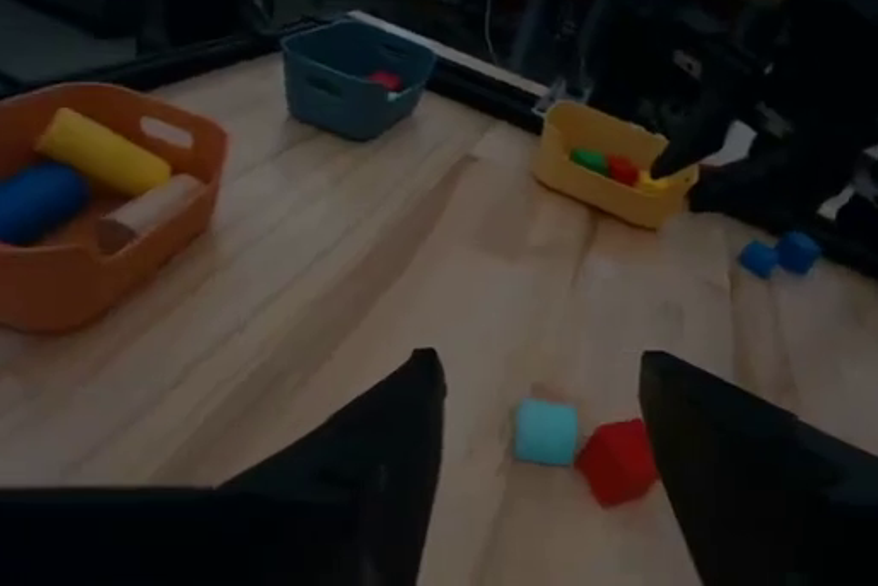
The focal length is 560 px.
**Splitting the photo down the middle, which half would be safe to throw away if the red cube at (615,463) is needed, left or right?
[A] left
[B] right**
[A] left

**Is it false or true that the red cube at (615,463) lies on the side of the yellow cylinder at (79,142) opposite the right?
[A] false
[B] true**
[A] false

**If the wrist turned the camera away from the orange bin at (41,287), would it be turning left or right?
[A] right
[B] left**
[A] right

